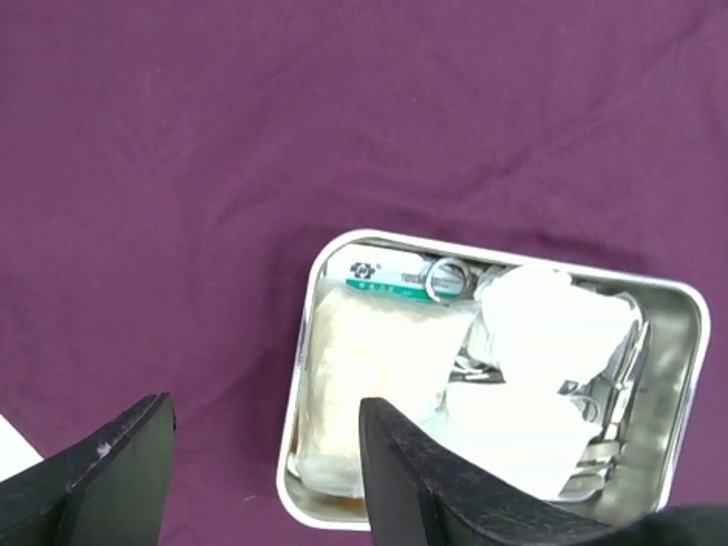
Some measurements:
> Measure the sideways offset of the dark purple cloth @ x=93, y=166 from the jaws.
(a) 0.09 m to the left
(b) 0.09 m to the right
(a) 0.09 m to the left
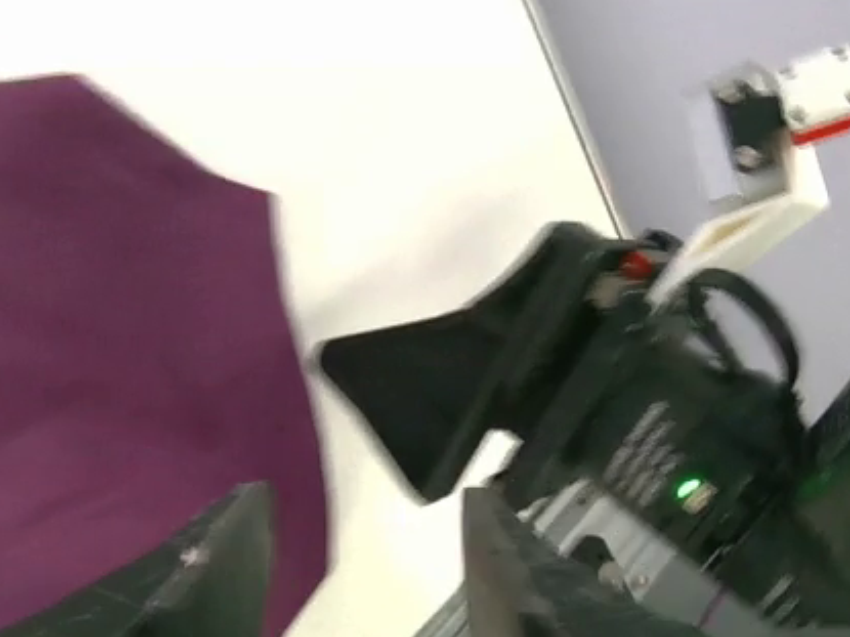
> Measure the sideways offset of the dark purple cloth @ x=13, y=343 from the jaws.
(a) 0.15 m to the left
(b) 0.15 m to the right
(a) 0.15 m to the left
